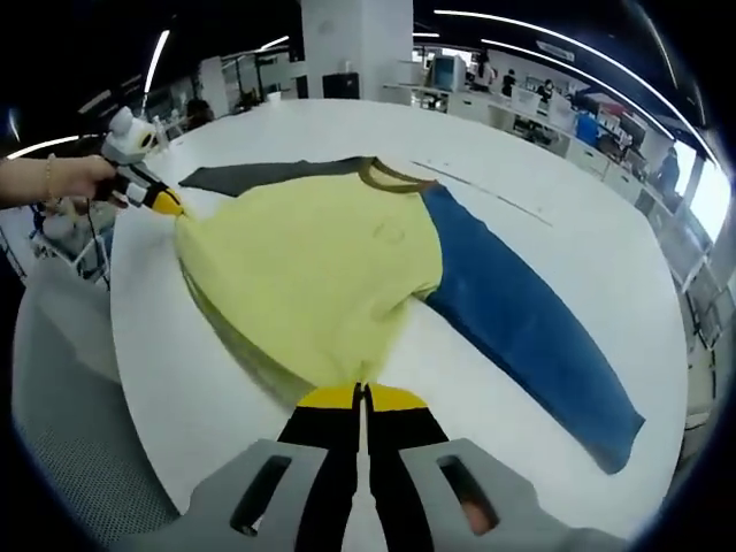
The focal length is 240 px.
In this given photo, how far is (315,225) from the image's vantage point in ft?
0.92

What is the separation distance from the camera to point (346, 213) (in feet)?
0.99

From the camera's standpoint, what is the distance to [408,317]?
0.21m

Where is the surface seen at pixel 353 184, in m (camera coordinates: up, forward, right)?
(0.142, 0.354, -0.015)

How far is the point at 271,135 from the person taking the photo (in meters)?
0.61

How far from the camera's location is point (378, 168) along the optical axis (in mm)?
385

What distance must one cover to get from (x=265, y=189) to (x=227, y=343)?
0.25 meters

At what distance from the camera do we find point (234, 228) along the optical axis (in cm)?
27.8

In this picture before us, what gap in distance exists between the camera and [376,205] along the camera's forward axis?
1.031 feet

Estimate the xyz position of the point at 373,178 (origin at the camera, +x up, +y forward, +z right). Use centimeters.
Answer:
(15.6, 36.3, 1.5)

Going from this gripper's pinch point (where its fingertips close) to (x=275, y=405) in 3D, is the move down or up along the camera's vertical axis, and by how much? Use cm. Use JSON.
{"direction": "down", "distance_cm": 4.2}

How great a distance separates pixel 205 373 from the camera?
171 millimetres

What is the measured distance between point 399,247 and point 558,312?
19.1 centimetres

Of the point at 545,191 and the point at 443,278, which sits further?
the point at 545,191

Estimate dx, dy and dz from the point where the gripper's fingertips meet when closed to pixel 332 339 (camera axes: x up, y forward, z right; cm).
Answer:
(0.7, 5.7, -3.5)

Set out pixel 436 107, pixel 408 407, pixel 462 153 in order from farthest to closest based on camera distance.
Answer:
pixel 436 107 → pixel 462 153 → pixel 408 407

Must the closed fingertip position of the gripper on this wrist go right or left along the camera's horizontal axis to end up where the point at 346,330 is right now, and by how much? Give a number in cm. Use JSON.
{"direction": "left", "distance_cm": 2.5}

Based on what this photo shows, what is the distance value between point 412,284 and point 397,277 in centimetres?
1.6

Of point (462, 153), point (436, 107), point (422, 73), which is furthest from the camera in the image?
point (436, 107)

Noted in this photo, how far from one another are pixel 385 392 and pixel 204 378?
0.557ft

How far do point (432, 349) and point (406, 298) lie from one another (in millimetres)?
51

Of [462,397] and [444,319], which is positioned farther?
[444,319]

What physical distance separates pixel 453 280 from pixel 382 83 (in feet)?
9.76

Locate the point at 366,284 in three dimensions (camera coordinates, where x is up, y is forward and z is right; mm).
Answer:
(-7, 219, 3)

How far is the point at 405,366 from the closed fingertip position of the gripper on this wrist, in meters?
0.06

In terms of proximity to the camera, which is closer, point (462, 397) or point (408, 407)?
point (408, 407)

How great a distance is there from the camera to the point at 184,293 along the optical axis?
0.23 meters
